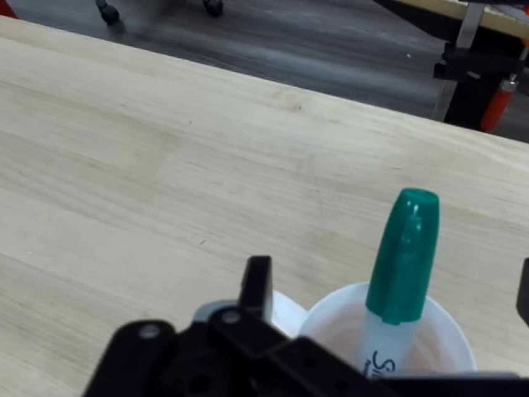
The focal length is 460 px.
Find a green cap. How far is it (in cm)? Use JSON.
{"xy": [404, 259], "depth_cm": 16.2}
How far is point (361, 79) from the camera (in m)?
1.482
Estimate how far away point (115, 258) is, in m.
0.295
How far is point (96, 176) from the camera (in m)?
0.326
